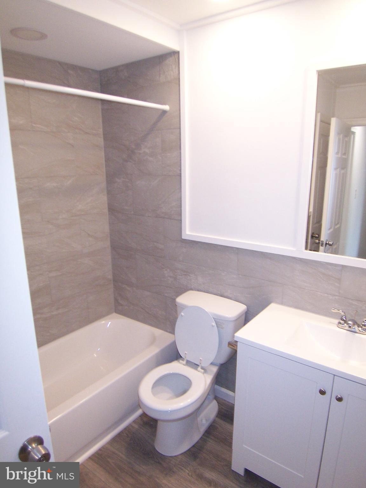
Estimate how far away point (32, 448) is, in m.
0.823
